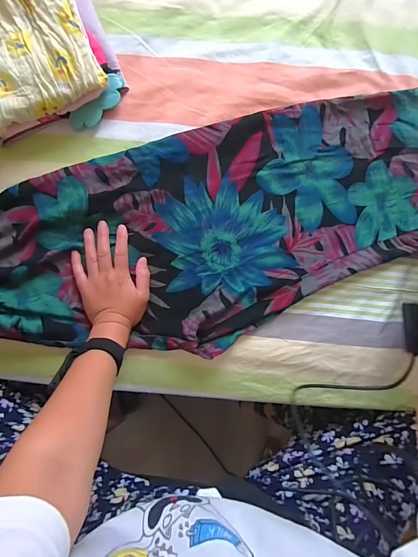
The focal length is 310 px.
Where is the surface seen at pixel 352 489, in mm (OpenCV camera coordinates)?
(202, 295, 506)

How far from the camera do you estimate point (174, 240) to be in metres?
0.493

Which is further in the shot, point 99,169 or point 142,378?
point 142,378

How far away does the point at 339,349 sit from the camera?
1.704 feet

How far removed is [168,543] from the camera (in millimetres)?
329

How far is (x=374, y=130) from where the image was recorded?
48.1 cm

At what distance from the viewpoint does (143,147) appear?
47.2cm

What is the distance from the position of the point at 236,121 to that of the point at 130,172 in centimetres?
18.7

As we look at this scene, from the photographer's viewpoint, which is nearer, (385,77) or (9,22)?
(9,22)

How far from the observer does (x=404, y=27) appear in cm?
46.9

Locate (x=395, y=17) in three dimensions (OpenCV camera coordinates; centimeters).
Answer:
(29.8, -42.0, 46.7)

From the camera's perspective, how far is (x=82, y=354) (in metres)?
0.429

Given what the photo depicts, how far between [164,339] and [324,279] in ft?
0.865

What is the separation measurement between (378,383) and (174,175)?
45.8cm

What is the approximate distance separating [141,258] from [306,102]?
36.5cm

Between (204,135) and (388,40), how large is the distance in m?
0.330

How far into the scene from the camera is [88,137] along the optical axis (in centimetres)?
47.5

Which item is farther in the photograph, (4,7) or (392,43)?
(392,43)

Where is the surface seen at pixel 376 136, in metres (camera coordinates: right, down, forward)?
(0.263, -0.228, 0.483)

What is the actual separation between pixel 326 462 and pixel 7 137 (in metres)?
0.721

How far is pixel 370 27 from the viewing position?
18.25 inches
